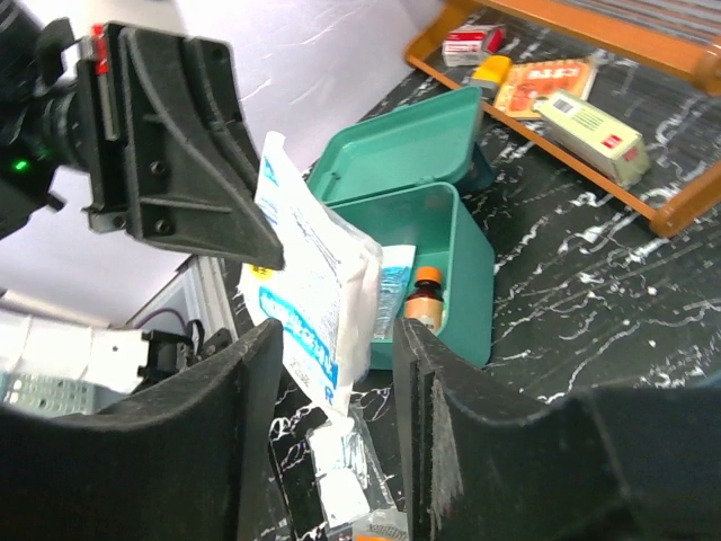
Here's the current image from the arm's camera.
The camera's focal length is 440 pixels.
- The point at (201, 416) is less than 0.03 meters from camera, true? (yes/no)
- no
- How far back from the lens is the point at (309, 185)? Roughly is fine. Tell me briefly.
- Close to 0.56 meters.
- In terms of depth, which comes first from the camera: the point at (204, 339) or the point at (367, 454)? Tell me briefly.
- The closer one is the point at (367, 454).
